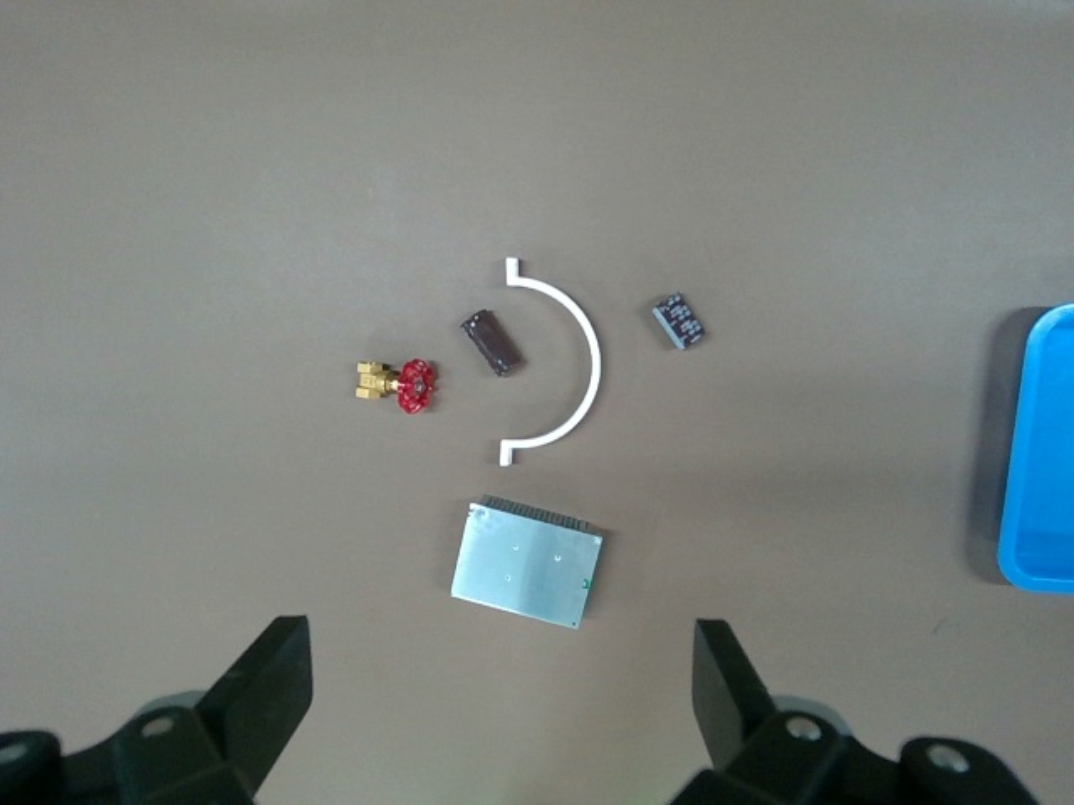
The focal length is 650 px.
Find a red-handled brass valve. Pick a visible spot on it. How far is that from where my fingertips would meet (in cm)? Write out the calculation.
Where the fingertips would meet: at (501, 655), depth ~ 16.4 cm
Red-handled brass valve: at (415, 381), depth ~ 62.0 cm
Ahead = object depth - fingertip depth = 62.0 - 16.4 = 45.6 cm
Right of the fingertips ~ -11.0 cm
Down from the fingertips ~ -8.9 cm
Distance = sqrt(ahead**2 + right**2 + down**2) = sqrt(45.6**2 + (-11.0)**2 + (-8.9)**2) = 47.7 cm
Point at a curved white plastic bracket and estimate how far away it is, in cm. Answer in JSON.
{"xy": [516, 280], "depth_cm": 61.8}
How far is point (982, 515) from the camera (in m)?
0.619
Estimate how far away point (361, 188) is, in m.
0.627
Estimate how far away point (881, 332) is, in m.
0.603
